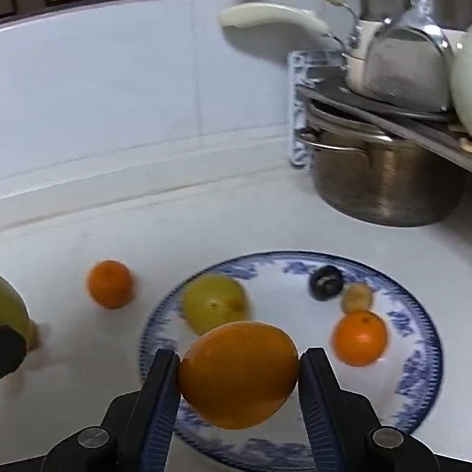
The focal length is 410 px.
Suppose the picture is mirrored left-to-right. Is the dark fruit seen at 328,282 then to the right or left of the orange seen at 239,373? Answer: left
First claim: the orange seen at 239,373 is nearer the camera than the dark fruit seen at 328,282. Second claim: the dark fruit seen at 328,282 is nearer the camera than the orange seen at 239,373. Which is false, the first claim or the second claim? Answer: the second claim
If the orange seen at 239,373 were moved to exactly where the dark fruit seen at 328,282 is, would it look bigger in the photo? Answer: no
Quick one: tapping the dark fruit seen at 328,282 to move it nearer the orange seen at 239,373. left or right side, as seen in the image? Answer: right
